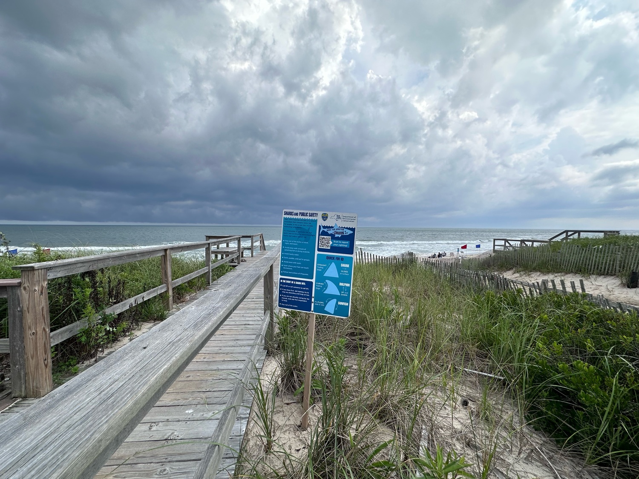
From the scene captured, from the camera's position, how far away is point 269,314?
3.52 m

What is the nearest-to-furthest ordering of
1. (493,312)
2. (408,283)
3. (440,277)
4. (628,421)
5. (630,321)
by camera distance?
(628,421) → (630,321) → (493,312) → (408,283) → (440,277)

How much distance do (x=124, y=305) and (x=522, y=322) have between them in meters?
5.16

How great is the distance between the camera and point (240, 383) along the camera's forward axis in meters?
1.92

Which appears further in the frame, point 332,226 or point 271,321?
point 271,321

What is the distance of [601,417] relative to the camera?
2260 mm

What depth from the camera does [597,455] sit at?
230 centimetres

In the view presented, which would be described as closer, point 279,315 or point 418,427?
point 418,427

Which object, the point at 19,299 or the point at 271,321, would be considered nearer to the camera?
the point at 19,299

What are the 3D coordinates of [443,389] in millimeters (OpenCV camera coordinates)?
(1177, 1431, 2797)

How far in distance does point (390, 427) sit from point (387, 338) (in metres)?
1.36

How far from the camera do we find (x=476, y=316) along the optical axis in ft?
14.1

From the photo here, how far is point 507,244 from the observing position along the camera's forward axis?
23438mm

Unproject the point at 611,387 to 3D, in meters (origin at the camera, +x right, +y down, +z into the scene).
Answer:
(2.42, 1.22, 2.43)

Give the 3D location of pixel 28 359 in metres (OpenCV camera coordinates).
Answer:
(-2.54, 1.05, 2.56)

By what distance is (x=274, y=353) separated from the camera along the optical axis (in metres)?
3.48

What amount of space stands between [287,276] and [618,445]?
278 cm

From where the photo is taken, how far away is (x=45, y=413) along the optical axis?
0.61 m

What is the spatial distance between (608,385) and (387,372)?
6.01ft

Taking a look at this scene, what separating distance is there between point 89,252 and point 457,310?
981 cm

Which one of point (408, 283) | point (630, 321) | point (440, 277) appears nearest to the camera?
point (630, 321)

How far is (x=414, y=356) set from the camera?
2717 millimetres

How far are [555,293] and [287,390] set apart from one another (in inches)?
183
